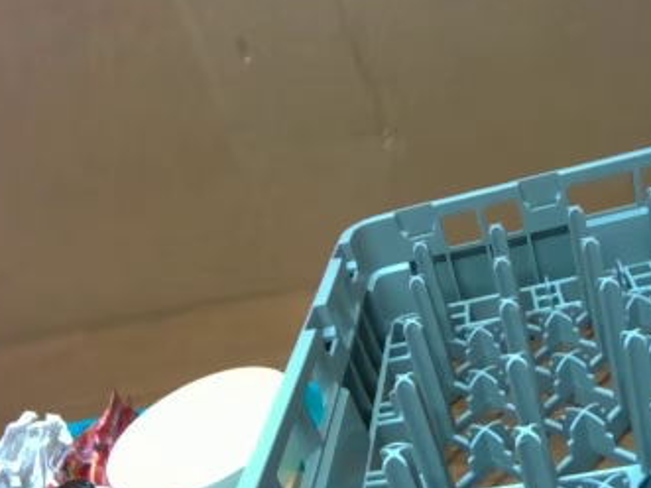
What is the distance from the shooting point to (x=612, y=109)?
526 millimetres

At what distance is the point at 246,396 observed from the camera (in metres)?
0.41

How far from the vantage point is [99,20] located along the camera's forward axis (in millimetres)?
626

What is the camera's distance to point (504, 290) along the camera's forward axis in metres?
0.42

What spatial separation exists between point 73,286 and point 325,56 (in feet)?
1.34

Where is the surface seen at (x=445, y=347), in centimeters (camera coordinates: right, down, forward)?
(8.0, 6.8, 41.4)

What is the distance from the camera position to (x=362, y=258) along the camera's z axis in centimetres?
47.8

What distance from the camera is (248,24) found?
587mm

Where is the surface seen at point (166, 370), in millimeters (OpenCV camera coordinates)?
(-148, 120, 618)

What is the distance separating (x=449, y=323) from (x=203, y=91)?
331 millimetres

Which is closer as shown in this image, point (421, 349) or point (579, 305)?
point (421, 349)

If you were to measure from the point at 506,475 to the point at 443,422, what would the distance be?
0.05 m

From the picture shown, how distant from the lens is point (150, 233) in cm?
71.3

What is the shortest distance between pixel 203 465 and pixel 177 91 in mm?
388

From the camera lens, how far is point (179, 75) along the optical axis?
626 mm

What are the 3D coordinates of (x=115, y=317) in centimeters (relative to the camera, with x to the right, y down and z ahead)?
(-24.2, 8.8, 77.8)

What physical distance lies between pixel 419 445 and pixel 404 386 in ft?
0.12

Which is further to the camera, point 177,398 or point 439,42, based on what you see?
point 439,42

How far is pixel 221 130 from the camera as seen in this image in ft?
2.10

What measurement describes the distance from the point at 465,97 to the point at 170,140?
0.961 feet

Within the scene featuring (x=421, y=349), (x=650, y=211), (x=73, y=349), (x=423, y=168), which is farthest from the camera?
(x=73, y=349)

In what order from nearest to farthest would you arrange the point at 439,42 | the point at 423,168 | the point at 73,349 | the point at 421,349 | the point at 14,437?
the point at 421,349
the point at 14,437
the point at 439,42
the point at 423,168
the point at 73,349

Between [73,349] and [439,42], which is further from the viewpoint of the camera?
[73,349]
